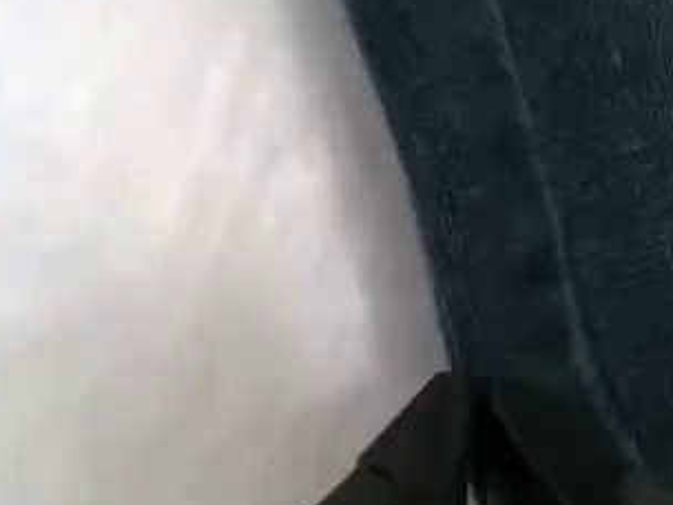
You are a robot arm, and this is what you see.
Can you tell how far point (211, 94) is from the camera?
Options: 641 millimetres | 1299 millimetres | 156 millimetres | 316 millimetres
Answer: 156 millimetres
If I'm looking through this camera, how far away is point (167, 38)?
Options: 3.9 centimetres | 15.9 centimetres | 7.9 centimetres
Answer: 15.9 centimetres
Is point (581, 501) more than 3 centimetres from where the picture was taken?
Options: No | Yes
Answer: Yes
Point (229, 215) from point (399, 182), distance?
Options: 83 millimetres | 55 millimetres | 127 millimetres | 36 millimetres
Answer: 36 millimetres
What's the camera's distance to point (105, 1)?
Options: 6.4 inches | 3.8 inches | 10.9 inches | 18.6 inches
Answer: 6.4 inches
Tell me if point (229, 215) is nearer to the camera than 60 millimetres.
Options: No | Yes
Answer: No
